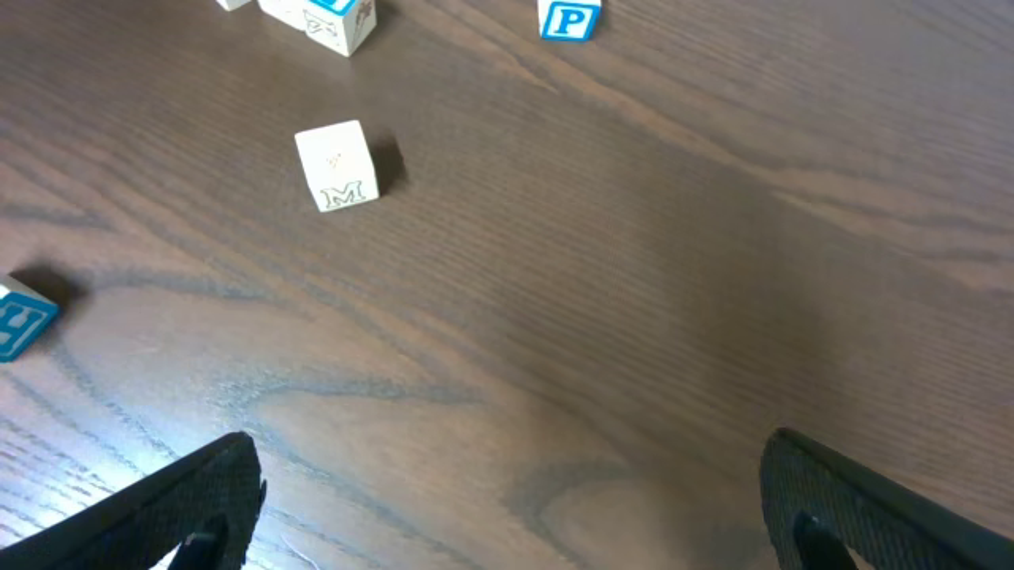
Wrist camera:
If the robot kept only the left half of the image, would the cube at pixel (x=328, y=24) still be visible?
yes
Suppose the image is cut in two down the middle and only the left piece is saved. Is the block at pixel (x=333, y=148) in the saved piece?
yes
